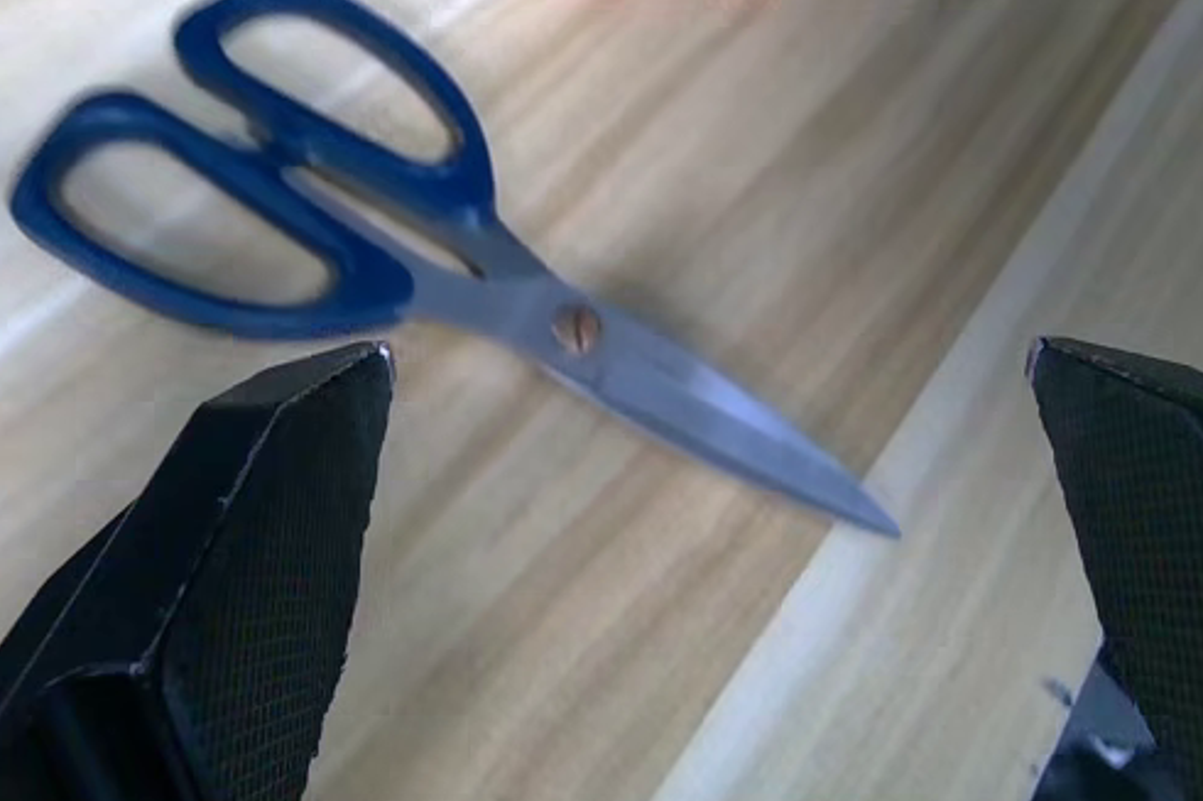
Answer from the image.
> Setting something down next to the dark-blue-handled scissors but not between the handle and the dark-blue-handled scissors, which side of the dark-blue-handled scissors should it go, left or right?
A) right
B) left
A)
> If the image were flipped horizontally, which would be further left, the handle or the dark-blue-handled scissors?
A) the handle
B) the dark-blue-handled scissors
B)
